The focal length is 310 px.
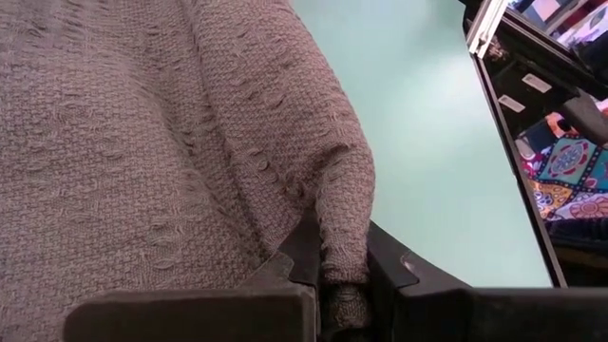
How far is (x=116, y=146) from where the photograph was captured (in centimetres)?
11.8

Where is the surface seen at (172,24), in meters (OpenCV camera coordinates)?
(-0.070, -0.078, 0.159)

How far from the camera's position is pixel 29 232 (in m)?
0.096

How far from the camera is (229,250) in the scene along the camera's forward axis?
0.112m

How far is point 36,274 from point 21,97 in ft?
0.222

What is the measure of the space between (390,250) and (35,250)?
0.107m

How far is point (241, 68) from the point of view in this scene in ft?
0.415

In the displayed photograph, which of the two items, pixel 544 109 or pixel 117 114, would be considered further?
pixel 544 109

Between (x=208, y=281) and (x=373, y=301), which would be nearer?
(x=373, y=301)

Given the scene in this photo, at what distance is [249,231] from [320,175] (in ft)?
0.122

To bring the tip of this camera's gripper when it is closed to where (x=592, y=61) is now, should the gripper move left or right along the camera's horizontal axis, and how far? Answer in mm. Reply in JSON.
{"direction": "right", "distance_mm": 392}

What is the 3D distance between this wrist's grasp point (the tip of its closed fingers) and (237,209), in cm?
3.9

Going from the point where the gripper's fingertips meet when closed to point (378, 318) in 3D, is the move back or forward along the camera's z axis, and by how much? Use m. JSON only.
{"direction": "back", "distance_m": 0.042}

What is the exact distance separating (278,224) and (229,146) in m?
0.038

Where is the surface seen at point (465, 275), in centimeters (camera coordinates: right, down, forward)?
(8.0, 5.1, 15.3)

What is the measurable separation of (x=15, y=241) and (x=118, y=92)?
0.067m

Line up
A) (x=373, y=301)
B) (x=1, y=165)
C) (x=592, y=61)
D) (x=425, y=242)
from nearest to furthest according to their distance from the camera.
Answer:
(x=373, y=301), (x=1, y=165), (x=425, y=242), (x=592, y=61)

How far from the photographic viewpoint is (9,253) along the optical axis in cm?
9.2

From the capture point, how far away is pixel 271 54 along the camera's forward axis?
0.122 metres

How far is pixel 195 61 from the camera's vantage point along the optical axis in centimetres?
14.9

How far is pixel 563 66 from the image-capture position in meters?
0.420

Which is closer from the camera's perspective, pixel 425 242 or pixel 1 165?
pixel 1 165

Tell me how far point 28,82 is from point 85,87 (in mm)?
18

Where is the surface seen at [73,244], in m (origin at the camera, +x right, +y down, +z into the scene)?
(-0.076, 0.023, 0.099)

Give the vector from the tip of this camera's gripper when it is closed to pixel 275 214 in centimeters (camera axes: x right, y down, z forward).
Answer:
(-2.1, -0.4, 0.4)

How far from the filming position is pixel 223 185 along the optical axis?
0.125 m

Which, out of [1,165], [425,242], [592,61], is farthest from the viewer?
[592,61]
